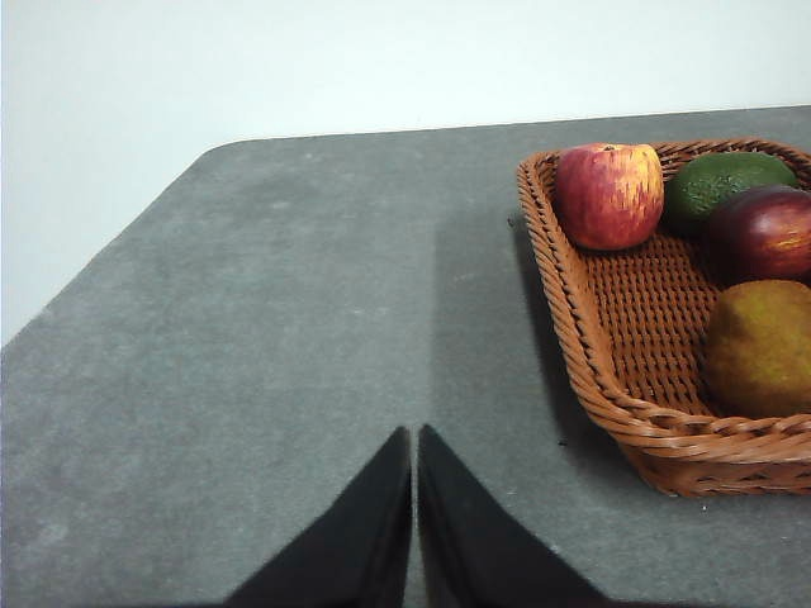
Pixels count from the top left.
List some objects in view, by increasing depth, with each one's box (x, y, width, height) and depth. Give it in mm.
- green avocado: [703, 280, 108, 138], 239 mm
- red apple: [703, 185, 108, 97], 318 mm
- brown wicker basket: [517, 138, 294, 357], 327 mm
- red apple: [554, 143, 110, 108], 359 mm
- green avocado: [663, 152, 135, 85], 376 mm

